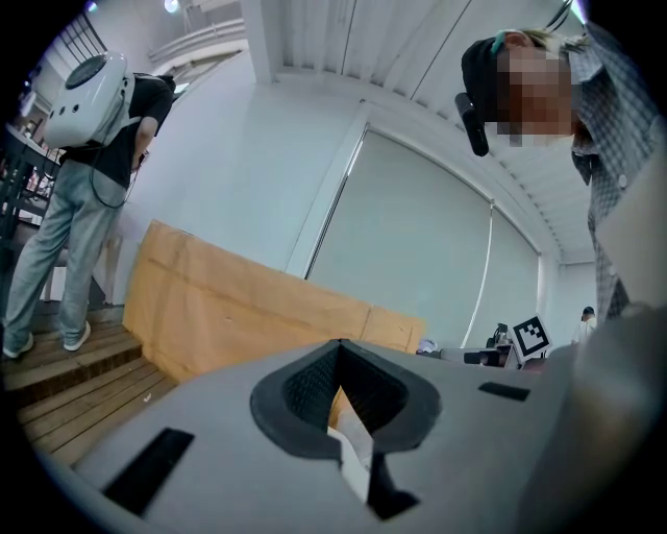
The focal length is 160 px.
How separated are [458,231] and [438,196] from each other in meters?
0.379

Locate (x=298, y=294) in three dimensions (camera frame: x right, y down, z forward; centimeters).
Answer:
(-19.2, 16.1, 80.9)

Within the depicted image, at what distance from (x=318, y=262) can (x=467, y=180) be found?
5.965 feet

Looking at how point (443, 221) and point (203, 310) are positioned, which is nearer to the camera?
point (203, 310)

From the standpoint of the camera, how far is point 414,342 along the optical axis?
2.905 ft

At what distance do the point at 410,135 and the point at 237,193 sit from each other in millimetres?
1599

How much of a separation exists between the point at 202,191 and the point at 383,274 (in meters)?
1.408

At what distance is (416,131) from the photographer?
1.142 metres

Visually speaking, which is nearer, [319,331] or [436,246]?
[319,331]

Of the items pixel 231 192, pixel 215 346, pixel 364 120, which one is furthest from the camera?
pixel 364 120

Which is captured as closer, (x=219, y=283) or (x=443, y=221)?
(x=219, y=283)

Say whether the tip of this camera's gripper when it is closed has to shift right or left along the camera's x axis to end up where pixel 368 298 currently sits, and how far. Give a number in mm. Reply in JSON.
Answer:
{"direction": "right", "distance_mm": 231}

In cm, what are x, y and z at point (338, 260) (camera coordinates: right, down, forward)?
(2.2, -2.7, 107.7)

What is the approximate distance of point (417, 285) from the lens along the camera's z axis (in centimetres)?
116.6

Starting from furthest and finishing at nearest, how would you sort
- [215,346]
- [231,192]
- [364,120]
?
[364,120] → [231,192] → [215,346]

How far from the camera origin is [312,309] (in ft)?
2.663

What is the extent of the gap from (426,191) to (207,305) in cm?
185.6

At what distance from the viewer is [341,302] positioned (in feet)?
2.756

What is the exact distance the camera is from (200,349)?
26.38 inches

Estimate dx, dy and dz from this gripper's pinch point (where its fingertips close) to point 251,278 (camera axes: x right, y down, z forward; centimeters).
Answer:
(-45.1, 2.6, 66.8)

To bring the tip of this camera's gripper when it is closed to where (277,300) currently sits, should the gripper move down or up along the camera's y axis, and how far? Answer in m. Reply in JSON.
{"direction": "down", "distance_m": 0.140}

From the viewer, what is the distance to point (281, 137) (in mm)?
939

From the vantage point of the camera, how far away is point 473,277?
4.167 feet

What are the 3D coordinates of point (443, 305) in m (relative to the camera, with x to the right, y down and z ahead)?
(0.952, 0.360, 1.201)

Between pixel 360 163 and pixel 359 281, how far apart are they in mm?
968

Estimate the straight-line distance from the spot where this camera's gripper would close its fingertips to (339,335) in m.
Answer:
0.788

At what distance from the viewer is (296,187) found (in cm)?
92.3
